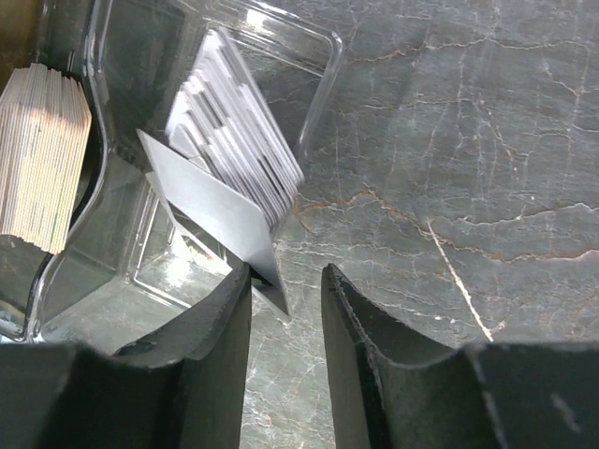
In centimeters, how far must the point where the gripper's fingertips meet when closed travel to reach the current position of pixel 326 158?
6.7

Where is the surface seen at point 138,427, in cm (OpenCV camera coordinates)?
(-1.8, 2.3, 4.6)

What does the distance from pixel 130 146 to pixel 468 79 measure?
0.150 m

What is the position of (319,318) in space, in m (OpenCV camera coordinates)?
(0.011, 0.050, 0.213)

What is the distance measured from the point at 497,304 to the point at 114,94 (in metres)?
0.191

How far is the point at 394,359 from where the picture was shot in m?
0.066

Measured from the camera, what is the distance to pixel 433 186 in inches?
7.31

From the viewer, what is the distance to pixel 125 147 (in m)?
0.176

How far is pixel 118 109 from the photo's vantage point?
159mm

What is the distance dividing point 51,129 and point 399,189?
0.471 ft

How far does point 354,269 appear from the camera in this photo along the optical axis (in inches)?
7.98

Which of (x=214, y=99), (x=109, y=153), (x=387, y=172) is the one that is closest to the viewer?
(x=214, y=99)

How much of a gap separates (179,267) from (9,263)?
0.362 feet

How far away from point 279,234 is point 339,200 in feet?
0.116

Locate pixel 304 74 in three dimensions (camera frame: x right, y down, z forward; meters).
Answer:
(0.002, -0.068, 0.184)

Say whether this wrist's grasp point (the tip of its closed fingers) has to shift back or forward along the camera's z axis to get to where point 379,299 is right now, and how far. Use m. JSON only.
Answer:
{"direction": "forward", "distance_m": 0.055}

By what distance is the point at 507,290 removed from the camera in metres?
0.191

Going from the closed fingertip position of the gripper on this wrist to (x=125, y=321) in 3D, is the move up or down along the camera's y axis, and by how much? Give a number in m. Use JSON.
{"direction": "down", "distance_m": 0.041}

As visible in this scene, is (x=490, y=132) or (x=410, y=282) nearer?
(x=490, y=132)

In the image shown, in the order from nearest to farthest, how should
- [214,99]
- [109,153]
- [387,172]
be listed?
1. [214,99]
2. [109,153]
3. [387,172]

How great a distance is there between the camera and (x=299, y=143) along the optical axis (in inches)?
7.56

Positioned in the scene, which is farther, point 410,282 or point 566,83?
point 410,282

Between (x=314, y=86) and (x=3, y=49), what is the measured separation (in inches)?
5.95

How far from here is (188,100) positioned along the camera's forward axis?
125mm

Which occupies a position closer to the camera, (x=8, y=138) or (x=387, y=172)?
(x=8, y=138)

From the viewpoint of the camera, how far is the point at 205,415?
65mm

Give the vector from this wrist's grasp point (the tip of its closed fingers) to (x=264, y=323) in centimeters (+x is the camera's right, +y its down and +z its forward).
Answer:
(-1.4, 3.7, 7.1)
